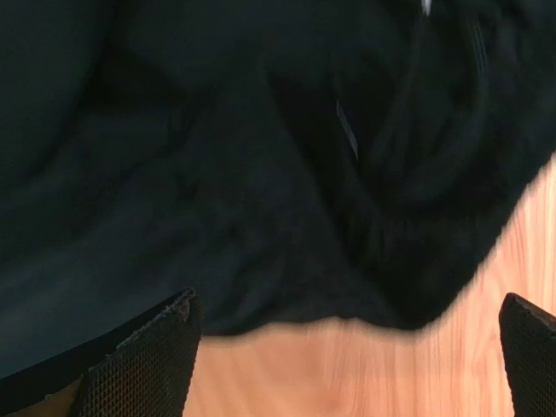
Along the viewing direction, how far away is point [356, 63]?
(a) 0.113 metres
(b) 0.210 metres
b
From where this photo was taken, how far away is point [466, 356]?
(a) 0.253 metres
(b) 0.126 metres
(c) 0.179 metres
a
How far does the camera sit from point [36, 18]?
(a) 0.111 metres
(b) 0.791 metres
(c) 0.410 metres
(d) 0.213 metres
d
What is the distance between the camera and point [28, 232]?
(a) 1.080 metres
(b) 0.243 metres
(c) 0.115 metres
(d) 0.512 metres
b
Which is farther out, point [509, 196] or point [547, 387]?
(a) point [547, 387]
(b) point [509, 196]
b
Report the point-to-point distance between point [36, 18] and point [547, 387].
(a) 0.205 metres
(b) 0.128 metres
a
Work out how far point [495, 46] is from the camera's viewpoint.
(a) 0.280 metres
(b) 0.101 metres
(c) 0.199 metres
(d) 0.142 metres
c
Could you tell me how far apart point [28, 232] and point [495, 46] really are?
(a) 0.103 metres
(b) 0.028 metres
(c) 0.053 metres
(d) 0.201 metres
d
